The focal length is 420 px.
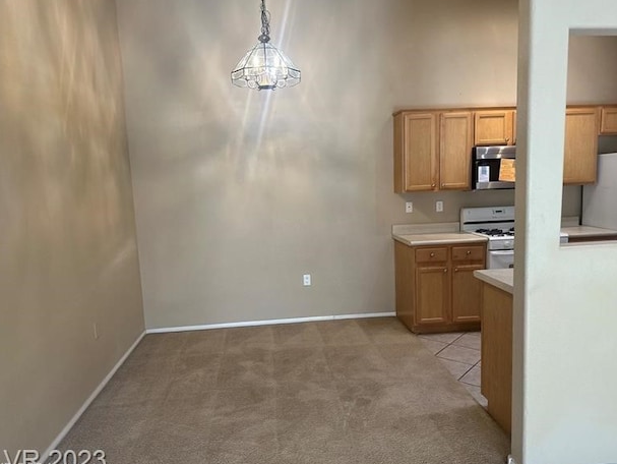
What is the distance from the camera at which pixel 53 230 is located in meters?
2.61

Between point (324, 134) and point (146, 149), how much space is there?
1831mm

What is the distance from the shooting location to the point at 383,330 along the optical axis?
13.9ft

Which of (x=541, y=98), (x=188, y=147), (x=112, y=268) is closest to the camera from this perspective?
(x=541, y=98)

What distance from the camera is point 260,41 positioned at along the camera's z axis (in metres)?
2.97

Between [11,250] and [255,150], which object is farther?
[255,150]

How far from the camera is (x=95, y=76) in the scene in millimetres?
3447

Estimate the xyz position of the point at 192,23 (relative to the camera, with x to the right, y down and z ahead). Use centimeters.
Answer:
(-115, -207, 418)

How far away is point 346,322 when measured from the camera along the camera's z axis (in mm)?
4524

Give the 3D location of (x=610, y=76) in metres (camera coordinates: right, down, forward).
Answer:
(3.28, -1.68, 4.55)

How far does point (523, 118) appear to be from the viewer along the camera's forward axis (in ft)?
6.22

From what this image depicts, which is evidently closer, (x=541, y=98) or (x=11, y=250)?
(x=541, y=98)

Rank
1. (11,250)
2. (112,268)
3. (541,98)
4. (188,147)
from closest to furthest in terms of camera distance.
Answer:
(541,98)
(11,250)
(112,268)
(188,147)

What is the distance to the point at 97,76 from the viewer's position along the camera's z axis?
11.5 ft

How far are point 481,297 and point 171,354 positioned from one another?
8.91ft

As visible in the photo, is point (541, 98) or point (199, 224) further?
point (199, 224)

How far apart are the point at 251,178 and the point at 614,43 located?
13.7ft

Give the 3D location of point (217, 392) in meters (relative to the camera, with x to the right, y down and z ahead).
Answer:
(-0.67, 1.18, 3.08)

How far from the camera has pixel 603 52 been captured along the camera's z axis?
14.9 ft

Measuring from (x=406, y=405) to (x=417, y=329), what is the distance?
139 cm

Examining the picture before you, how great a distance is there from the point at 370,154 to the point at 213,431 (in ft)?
10.1

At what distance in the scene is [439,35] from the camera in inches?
173

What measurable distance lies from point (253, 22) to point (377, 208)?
228 centimetres
